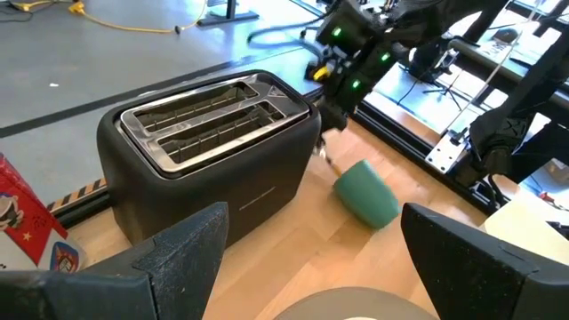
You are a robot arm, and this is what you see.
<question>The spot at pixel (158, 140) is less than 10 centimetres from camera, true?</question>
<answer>No.</answer>
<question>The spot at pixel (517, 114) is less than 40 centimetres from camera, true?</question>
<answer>No.</answer>
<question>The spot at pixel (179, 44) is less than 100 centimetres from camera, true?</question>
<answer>No.</answer>
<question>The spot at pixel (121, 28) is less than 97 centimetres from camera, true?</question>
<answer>No.</answer>
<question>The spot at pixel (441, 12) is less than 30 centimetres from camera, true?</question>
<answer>No.</answer>
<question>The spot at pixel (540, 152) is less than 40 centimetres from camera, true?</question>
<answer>No.</answer>
